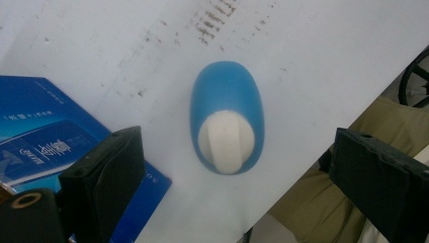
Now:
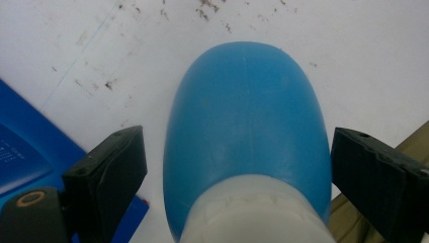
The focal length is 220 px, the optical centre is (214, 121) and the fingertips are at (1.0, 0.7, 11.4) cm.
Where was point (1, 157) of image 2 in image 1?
[79, 142]
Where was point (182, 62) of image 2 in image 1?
[191, 74]
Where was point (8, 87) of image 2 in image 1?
[70, 99]
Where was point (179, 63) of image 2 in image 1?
[189, 75]
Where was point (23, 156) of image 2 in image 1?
[90, 142]
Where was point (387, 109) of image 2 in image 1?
[340, 97]
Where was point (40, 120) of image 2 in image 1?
[94, 121]
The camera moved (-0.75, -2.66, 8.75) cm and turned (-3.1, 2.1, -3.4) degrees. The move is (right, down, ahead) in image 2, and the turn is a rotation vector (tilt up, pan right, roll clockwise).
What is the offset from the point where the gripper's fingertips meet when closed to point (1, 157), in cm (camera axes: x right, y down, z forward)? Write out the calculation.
In image 1: (79, 142)
Lens distortion: small
Corrected for the turn = (79, 142) rotated by (3.1, -2.1, 3.4) degrees = (67, 122)
Disparity in x = 67 - 1 = 66 px
Pixels from centre = 67 - 214 = -147 px
Depth = (focal length · move right - pixels from centre · move ahead) / disparity = (220 · (-0.75) - (-147) · 8.75) / 66 = (-165 - (-1286.25)) / 66 = 1121.25 / 66 = 17.0 cm
Right of the camera = (x - centre x) · depth / focal length = (1 - 214) · 17.0 / 220 = -16.5 cm
Down from the camera = (y - centre y) · depth / focal length = (157 - 121) · 17.0 / 220 = 2.8 cm
From the fingertips = (right, down, depth) - fingertips = (-16.5, 2.8, 17.0) - (1.0, 0.7, 11.4) = (-17.5, 2.1, 5.6) cm
Is that point where the fingertips would close? no
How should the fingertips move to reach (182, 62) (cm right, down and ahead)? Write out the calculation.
In image 1: (191, 74)
Lens distortion: small
Corrected for the turn = (191, 74) rotated by (3.1, -2.1, 3.4) degrees = (186, 60)
Disparity in x = 186 - 182 = 4 px, too small to triangulate
Depth by eye ≈ 21.6 cm
Right of the camera = (x - centre x) · depth / focal length = (182 - 214) · 21.6 / 220 = -3.1 cm
Down from the camera = (y - centre y) · depth / focal length = (62 - 121) · 21.6 / 220 = -5.8 cm
From the fingertips = (right, down, depth) - fingertips = (-3.1, -5.8, 21.6) - (1.0, 0.7, 11.4) = (-4.1, -6.5, 10.2) cm
Is that point where the fingertips would close? no
